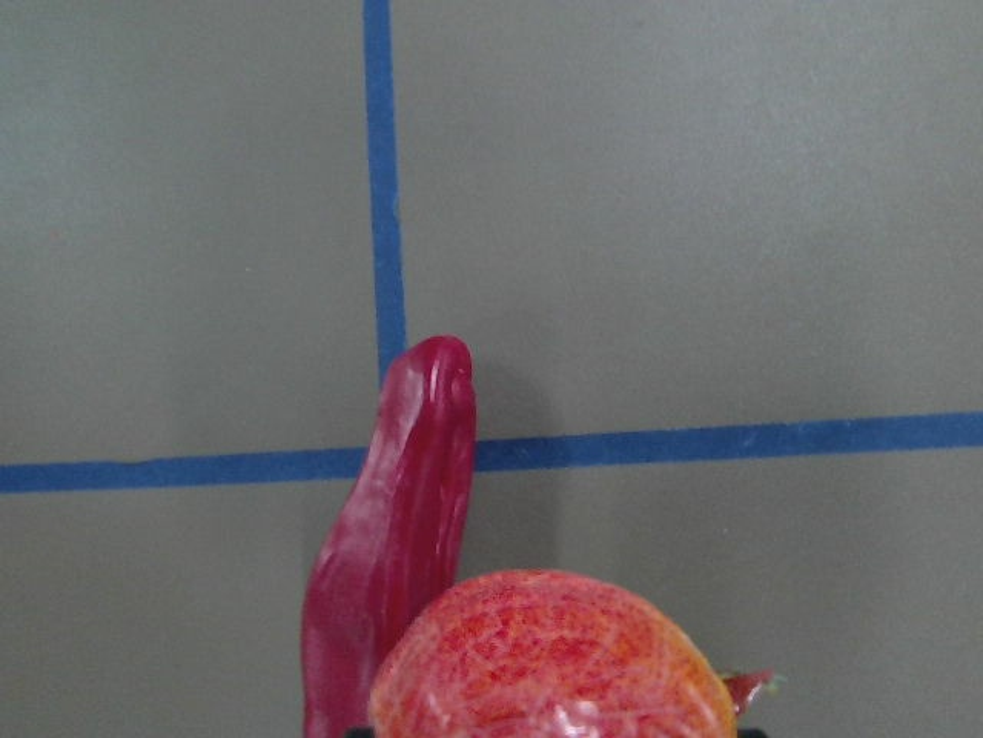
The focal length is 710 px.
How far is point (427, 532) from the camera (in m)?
0.201
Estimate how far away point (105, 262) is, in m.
0.257
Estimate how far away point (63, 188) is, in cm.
26.5
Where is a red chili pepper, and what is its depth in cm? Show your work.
Location: (387, 560)
Endpoints: (336, 520), (455, 566)
Size in the image = sqrt((455 - 336)^2 + (566 - 520)^2) = 128 px
True size: about 3.7 cm
Distance = focal length * true size / size in the image = 710 * 3.7 / 128 = 20.5 cm
